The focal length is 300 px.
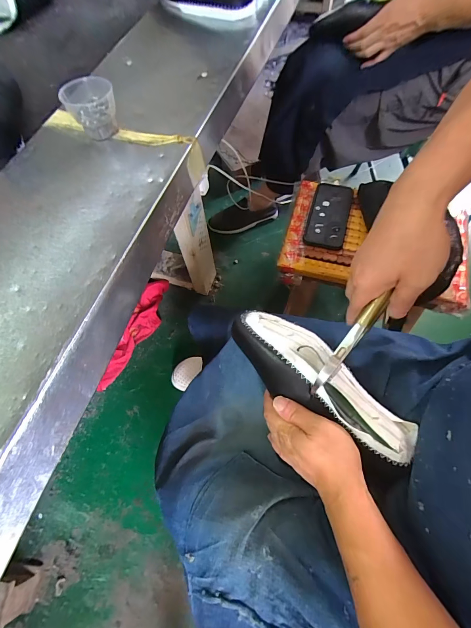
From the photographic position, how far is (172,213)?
1.247 feet

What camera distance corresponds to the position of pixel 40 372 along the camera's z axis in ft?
0.917

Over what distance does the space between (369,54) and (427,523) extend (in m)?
0.933

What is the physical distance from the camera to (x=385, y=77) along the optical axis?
0.696m

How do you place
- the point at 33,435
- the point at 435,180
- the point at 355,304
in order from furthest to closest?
1. the point at 355,304
2. the point at 33,435
3. the point at 435,180

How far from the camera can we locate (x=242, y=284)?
1.148m

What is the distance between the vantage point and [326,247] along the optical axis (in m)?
0.601

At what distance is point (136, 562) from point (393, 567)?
80.9cm

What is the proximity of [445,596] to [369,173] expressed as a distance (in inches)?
55.58

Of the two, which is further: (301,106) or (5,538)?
(301,106)

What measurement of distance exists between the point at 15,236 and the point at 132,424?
738 mm

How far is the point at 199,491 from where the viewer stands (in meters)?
0.400

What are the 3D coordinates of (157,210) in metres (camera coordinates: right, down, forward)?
(-0.092, -0.123, 0.358)

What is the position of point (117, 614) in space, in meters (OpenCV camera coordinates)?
(-0.294, 0.752, 0.752)

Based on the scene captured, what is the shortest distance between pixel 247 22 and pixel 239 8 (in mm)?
29

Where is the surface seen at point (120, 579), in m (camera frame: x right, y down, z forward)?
(-0.298, 0.688, 0.778)

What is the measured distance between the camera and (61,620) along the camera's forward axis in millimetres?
752

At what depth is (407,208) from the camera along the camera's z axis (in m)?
0.247

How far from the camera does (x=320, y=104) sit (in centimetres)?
73.2

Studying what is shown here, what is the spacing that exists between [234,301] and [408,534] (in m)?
0.871

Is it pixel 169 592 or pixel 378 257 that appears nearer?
pixel 378 257

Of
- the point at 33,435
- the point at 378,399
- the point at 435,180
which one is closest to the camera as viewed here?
the point at 435,180

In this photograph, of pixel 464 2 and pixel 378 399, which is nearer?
pixel 378 399
